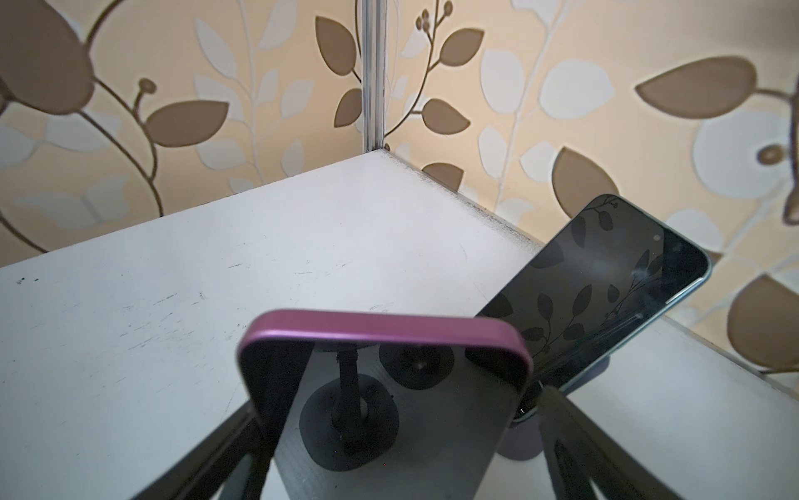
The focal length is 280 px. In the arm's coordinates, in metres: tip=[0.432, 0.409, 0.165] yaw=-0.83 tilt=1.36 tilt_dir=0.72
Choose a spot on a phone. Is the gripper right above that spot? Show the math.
Phone: pixel (390, 390)
Spot straight below the gripper: (406, 402)
Offset right in the picture ≈ -0.007 m
Offset up in the picture ≈ -0.009 m (as if seen from straight overhead; perspective puts the point's pixel above the landing spot)
Picture right, in the arm's axes = (cos(yaw), sin(yaw)) = (cos(-0.83), sin(-0.83)) = (0.675, -0.738)
Picture up, in the arm's axes = (-sin(yaw), cos(yaw)) = (0.738, 0.675)
Move = offset right × picture right + offset up × picture up = -0.007 × (0.675, -0.738) + (-0.009) × (0.738, 0.675) = (-0.011, -0.001) m
Target = tip + move = (0.432, 0.409) + (-0.011, -0.001) = (0.421, 0.408) m
Distance to move = √((-0.011)² + (-0.001)²) = 0.011 m
Lined up (within 0.02 m)? 0.011 < 0.02, so yes
